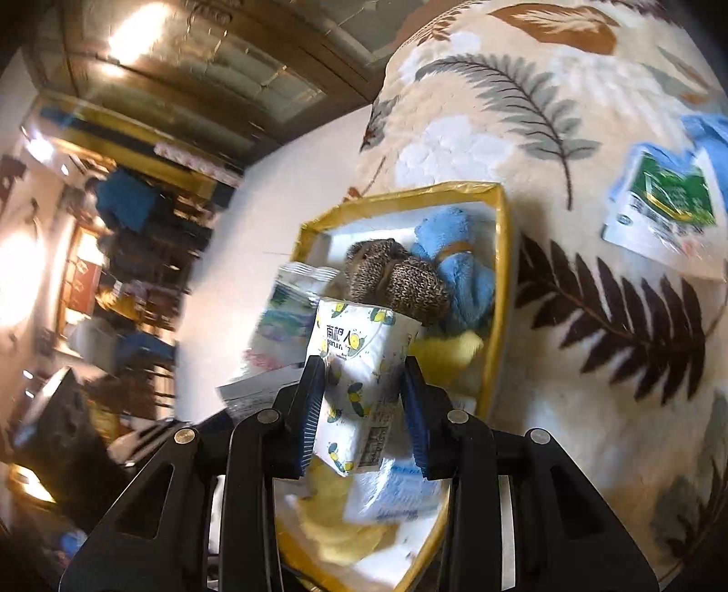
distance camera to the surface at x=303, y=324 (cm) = 17.5
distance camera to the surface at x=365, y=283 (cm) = 15.0
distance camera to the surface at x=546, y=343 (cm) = 12.7
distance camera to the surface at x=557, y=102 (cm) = 13.0
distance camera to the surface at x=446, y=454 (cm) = 6.8
